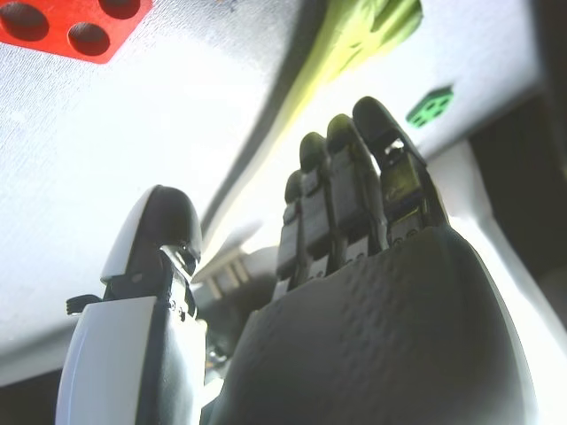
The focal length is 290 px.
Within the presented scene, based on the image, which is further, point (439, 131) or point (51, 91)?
point (439, 131)

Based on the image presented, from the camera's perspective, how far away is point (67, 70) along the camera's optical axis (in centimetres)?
12.1

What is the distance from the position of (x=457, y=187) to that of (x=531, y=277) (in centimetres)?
21.5

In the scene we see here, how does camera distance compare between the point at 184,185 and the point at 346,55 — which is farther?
the point at 184,185

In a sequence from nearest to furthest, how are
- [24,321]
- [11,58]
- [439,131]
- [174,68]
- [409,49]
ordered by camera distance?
[11,58] < [174,68] < [409,49] < [24,321] < [439,131]

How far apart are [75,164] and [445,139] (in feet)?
1.65

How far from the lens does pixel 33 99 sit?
125 mm

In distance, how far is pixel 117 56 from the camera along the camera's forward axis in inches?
4.96

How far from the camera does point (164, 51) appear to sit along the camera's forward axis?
135mm

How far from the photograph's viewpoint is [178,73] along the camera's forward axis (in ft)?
0.49

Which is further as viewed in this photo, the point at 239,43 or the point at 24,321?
the point at 24,321

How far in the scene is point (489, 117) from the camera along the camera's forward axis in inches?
19.67

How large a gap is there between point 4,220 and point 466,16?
1.153 feet

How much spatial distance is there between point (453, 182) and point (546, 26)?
31.2 centimetres

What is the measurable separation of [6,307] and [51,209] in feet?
0.59

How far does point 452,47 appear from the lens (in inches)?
9.78

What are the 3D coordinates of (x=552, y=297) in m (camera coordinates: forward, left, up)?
(0.524, -0.454, -0.131)

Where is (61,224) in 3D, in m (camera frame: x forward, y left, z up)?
(0.210, 0.176, 0.001)

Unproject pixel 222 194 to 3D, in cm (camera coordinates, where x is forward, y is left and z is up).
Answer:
(28.3, 7.8, 3.1)

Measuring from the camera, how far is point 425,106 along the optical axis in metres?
0.32

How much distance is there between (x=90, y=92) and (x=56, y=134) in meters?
0.03

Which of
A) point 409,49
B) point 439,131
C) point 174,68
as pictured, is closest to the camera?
point 174,68

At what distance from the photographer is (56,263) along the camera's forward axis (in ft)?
0.83
